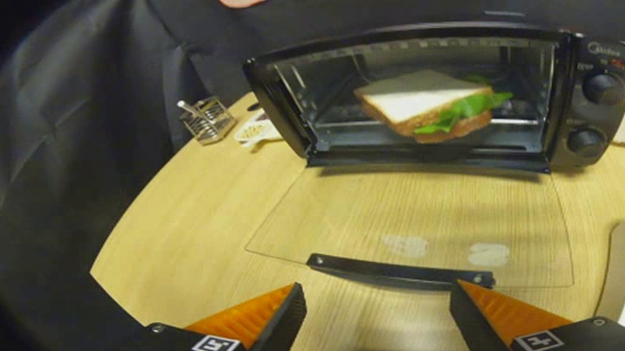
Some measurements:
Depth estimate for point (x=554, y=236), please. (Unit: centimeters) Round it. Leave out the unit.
16

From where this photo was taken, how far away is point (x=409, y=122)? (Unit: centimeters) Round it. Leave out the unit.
24

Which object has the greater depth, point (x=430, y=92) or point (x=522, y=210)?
point (x=430, y=92)

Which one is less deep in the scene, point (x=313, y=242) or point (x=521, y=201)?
point (x=521, y=201)

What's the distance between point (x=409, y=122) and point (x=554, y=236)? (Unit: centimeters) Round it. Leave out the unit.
17

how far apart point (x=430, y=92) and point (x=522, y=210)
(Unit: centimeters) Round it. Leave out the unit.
15

